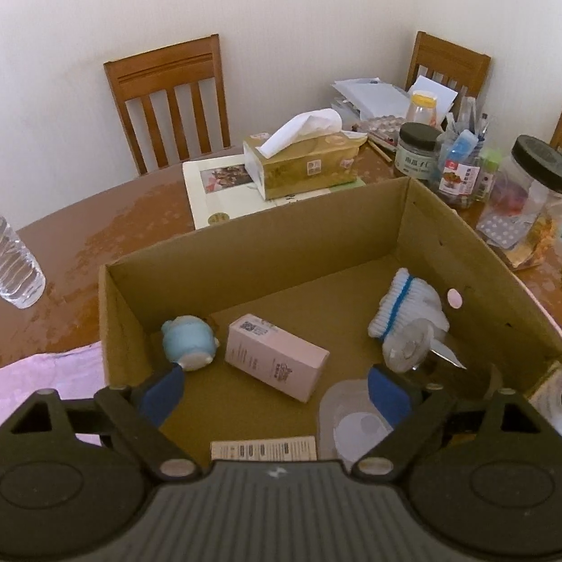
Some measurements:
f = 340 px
Getting the pink carton at (x=276, y=356) to the pink cloth at (x=10, y=383) means moving it which way on screen, right or left?
Answer:
left
Given that the pink cloth at (x=10, y=383) won't move, must the tissue box at (x=303, y=161) go left or right to reach it?
Answer:
left
Across the image, toward the black-lidded jar at (x=538, y=184), which way does the pale blue round toy at (x=189, y=342) need to go? Left or right?
Answer:
right
Is the gripper opening of 6 cm too narrow to fit around the pink carton at (x=276, y=356)? (yes/no)
Answer:
No.
Locate the cardboard box at (x=262, y=238) first; is the black-lidded jar at (x=538, y=184) on its left or right side in the image?
Answer:
right
The black-lidded jar at (x=538, y=184) won't move. To reach it, does the pink cloth at (x=10, y=383) go up or down in the image?
Answer:
up
To reach the tissue box at (x=303, y=161), which is stationary, would the pink carton at (x=276, y=356) move closer to the camera or farther from the camera?
Answer:
farther
